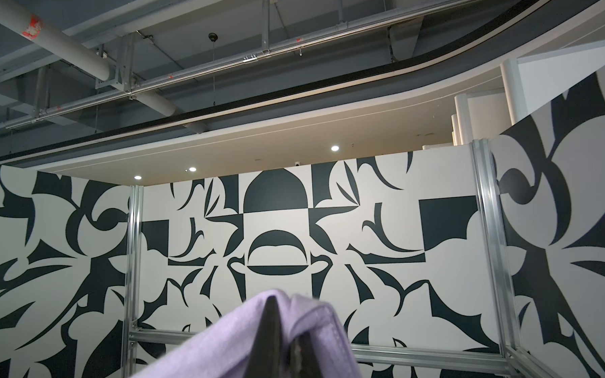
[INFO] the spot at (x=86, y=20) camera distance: 1626 millimeters
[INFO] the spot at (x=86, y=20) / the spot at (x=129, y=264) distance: 1864 millimeters
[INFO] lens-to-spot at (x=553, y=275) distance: 429 millimeters
